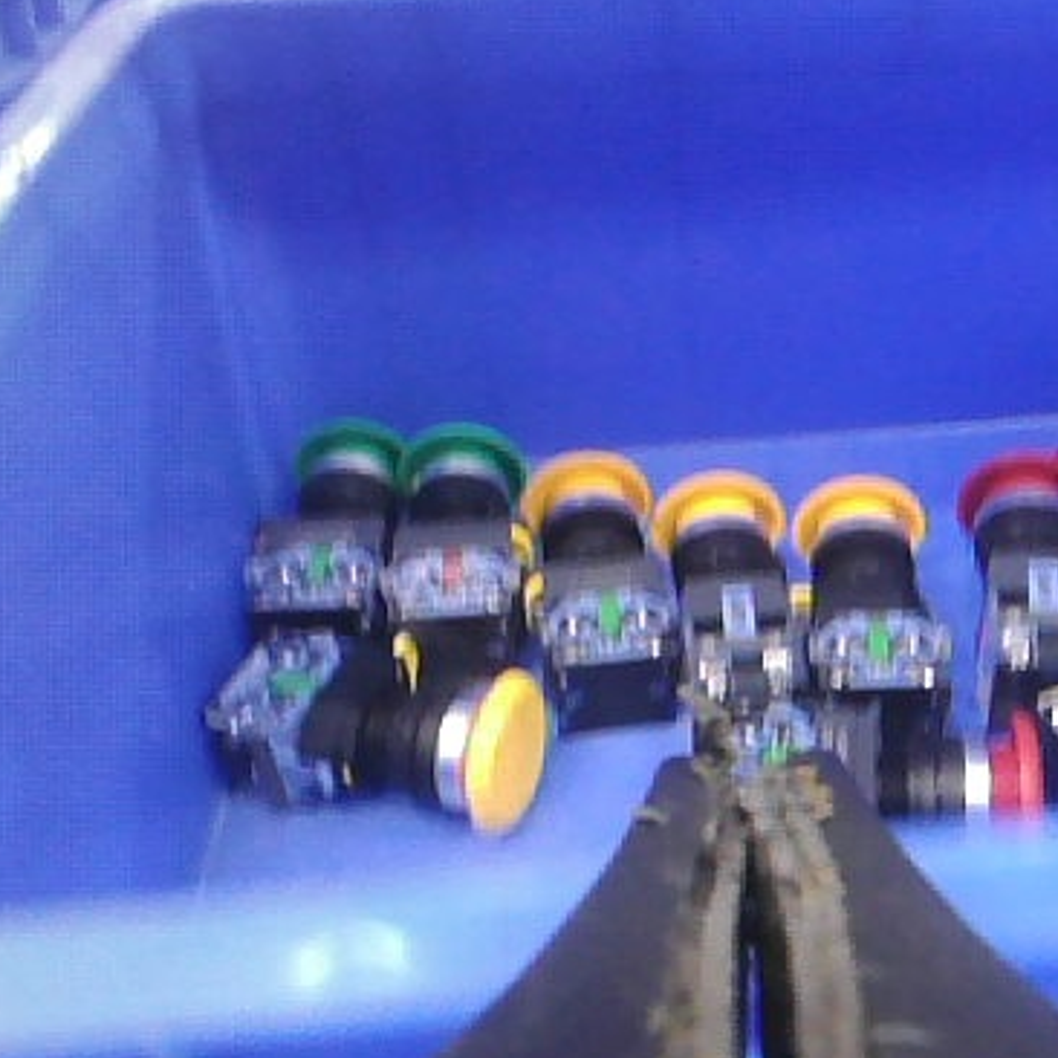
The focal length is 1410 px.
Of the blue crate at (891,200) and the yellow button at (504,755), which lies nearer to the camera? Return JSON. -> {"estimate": "yellow button"}
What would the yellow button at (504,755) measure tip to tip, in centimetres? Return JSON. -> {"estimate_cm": 3.8}
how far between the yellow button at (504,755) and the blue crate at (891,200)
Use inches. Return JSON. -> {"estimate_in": 8.0}
